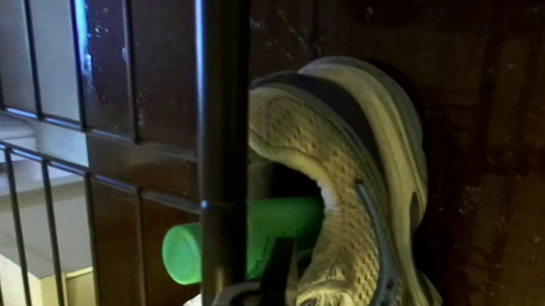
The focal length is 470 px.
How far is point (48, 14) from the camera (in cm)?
43.3
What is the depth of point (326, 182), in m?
0.215
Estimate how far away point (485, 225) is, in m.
0.255
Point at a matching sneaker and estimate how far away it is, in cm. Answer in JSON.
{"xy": [366, 217], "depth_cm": 21.5}
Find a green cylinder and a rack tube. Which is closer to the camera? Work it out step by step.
Green cylinder: at (282, 224), depth ~ 21.4 cm
Rack tube: at (223, 120), depth ~ 13.5 cm
Compare the depths: 13.5 < 21.4
Closer: rack tube
